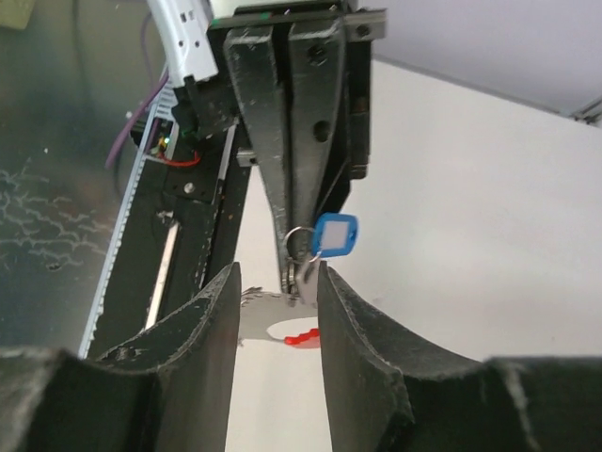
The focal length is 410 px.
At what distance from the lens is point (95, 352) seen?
1.569 feet

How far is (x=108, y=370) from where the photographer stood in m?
0.039

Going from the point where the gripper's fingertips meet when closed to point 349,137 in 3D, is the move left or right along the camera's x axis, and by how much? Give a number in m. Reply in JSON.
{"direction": "right", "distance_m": 0.034}

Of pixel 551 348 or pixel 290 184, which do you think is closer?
pixel 290 184

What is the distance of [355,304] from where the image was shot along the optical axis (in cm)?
10.3

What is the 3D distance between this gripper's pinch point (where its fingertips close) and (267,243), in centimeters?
44.1

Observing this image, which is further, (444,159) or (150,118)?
(444,159)

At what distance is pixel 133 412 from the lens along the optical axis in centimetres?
4.7

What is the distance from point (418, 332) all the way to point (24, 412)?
2.052 ft

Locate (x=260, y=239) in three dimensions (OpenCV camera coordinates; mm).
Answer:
(-60, 20, 587)

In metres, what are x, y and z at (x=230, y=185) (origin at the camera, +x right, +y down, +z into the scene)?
(-0.108, -0.062, 0.615)

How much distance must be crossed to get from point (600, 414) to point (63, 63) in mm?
716

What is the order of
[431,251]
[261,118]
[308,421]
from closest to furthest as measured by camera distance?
[261,118]
[308,421]
[431,251]

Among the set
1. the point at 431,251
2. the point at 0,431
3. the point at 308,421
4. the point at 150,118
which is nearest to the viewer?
the point at 0,431

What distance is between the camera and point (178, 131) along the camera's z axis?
1.954 ft

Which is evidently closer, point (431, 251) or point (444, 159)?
point (431, 251)

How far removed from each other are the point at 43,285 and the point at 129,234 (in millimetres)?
119

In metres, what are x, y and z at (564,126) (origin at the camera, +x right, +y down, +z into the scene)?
(0.527, -0.199, 0.829)

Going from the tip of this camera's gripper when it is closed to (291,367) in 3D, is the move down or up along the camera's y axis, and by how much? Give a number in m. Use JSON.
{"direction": "down", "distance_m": 0.172}

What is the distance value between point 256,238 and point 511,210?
1.500 feet

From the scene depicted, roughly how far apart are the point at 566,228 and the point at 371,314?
2.609 feet

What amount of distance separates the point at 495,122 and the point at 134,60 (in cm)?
65.1

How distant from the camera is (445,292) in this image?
2.098 feet

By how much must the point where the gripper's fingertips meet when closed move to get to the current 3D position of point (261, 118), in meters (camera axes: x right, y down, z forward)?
(-0.010, -0.066, 0.035)

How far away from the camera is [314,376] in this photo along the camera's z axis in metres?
0.545

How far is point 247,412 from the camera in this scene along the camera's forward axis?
1.670 feet

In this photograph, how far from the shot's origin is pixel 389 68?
756 millimetres
